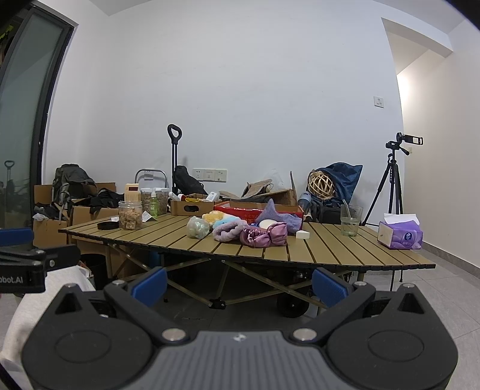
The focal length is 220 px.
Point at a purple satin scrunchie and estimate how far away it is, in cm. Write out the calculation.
Location: (255, 237)
Edges: (239, 238), (286, 233)
Size in the image = √((286 - 239)² + (238 - 233)²) = 47 px
Real size ≈ 12.6 cm
Depth = focal length · real size / size in the image = 220 · 12.6 / 47 = 59.0 cm
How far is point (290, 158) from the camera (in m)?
1.51
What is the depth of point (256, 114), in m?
1.49
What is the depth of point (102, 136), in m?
1.66
